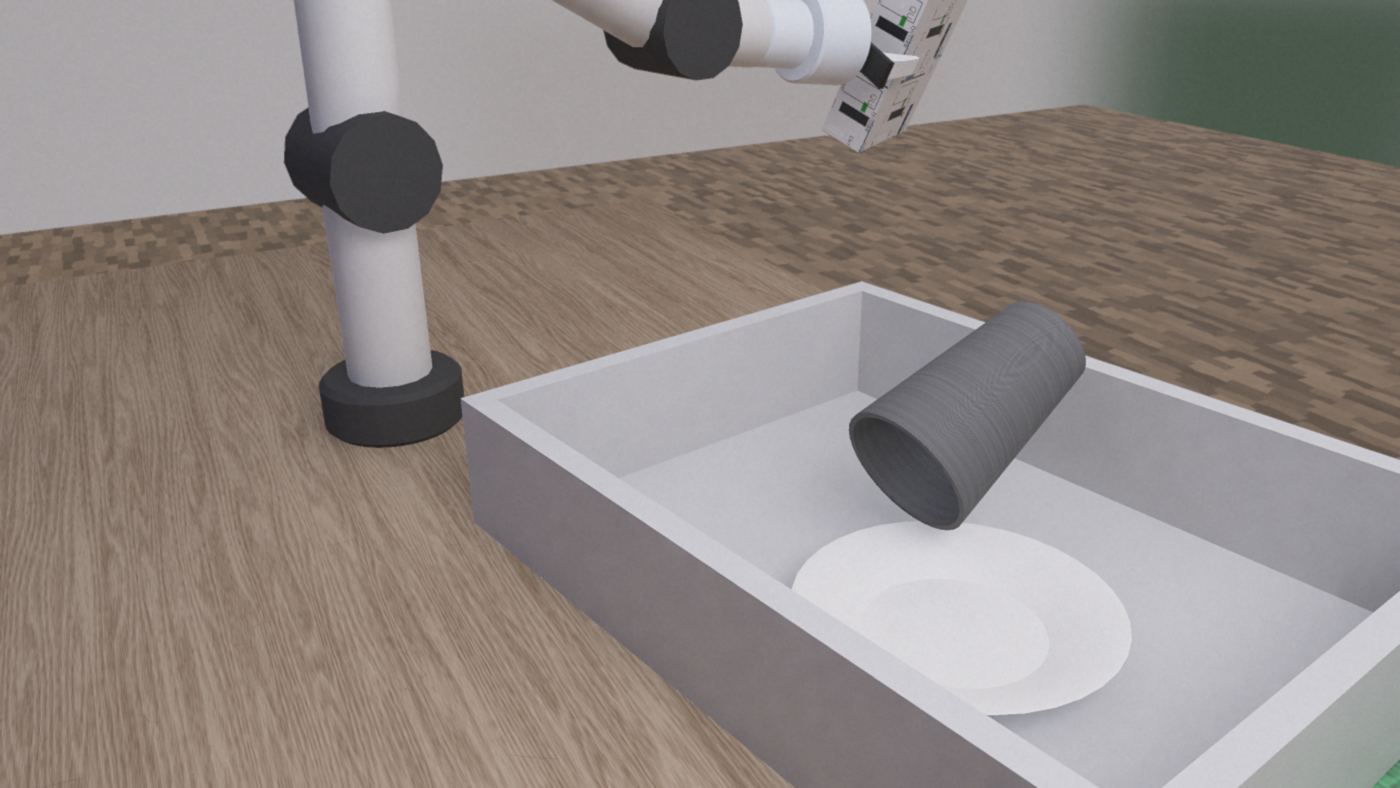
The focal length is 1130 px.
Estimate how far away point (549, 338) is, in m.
0.88
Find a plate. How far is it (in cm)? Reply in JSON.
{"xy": [975, 611], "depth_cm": 52.8}
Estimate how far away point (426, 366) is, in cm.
72.3
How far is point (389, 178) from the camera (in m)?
0.65
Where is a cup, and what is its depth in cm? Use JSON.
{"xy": [967, 413], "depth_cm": 53.3}
